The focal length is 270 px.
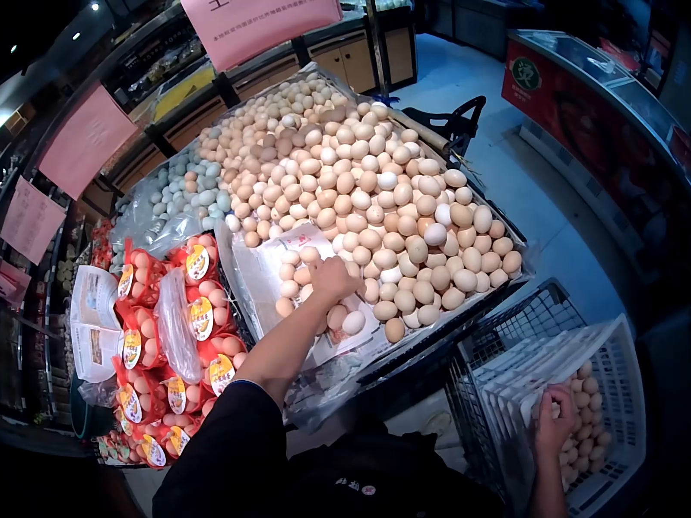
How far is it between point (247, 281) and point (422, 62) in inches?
102.28

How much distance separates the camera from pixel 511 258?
1.587ft

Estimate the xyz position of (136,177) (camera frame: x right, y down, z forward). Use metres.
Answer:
(-1.545, -0.583, 1.435)

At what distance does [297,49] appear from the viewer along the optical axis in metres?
1.41

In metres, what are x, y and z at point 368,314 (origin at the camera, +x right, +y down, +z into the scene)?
(0.049, 0.120, 0.568)

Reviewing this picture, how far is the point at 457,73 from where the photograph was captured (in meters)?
1.92

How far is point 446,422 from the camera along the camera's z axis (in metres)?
1.03

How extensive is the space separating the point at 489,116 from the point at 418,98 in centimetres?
64.5

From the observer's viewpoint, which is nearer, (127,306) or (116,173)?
(127,306)

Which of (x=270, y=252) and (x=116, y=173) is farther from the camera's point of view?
(x=116, y=173)

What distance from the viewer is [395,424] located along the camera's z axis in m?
1.10

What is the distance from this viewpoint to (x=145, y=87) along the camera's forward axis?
2.00 metres

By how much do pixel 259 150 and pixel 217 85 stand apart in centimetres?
113.8

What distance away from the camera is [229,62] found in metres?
0.41

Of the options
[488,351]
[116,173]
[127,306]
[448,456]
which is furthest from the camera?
[116,173]

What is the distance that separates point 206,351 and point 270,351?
0.818ft

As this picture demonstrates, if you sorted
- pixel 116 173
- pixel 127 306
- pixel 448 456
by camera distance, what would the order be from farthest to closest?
pixel 116 173, pixel 448 456, pixel 127 306

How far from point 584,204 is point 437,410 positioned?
1629mm

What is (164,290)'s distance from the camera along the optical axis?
49.8cm

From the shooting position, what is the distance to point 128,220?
69.5 cm

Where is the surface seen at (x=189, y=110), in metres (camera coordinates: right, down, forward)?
(-1.047, -0.971, 1.333)

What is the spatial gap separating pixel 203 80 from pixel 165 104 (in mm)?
405

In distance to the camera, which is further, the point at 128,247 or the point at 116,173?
the point at 116,173
